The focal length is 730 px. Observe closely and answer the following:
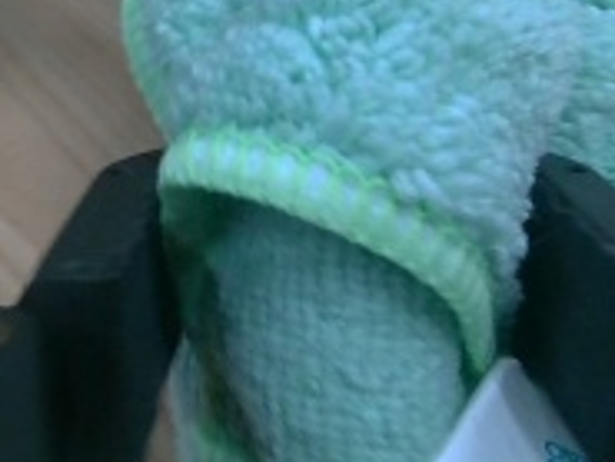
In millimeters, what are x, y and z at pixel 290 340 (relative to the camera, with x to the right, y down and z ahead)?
(-2, 11, 78)

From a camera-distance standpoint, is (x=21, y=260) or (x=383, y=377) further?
(x=21, y=260)

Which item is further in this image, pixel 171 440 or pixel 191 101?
pixel 171 440

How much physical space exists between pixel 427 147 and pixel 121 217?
3.4cm

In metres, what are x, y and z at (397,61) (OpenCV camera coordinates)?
(0.009, -0.018, 0.076)

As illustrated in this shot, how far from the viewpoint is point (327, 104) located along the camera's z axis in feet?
0.243

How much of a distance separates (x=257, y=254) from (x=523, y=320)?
0.107ft

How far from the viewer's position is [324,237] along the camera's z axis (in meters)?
0.077

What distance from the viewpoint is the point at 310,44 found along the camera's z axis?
7.6 centimetres

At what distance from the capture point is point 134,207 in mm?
81

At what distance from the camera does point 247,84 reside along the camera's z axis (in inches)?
2.99

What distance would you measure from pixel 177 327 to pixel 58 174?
7.5 cm

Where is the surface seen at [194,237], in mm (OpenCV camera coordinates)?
(-13, 1, 83)

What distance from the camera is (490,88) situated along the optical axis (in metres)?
0.078

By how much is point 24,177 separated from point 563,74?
0.109 metres

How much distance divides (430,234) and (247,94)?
0.079 ft

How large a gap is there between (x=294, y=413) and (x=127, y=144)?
0.090 meters

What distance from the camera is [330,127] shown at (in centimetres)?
7.4

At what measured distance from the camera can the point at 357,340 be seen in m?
0.077

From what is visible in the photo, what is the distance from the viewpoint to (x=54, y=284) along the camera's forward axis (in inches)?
2.68
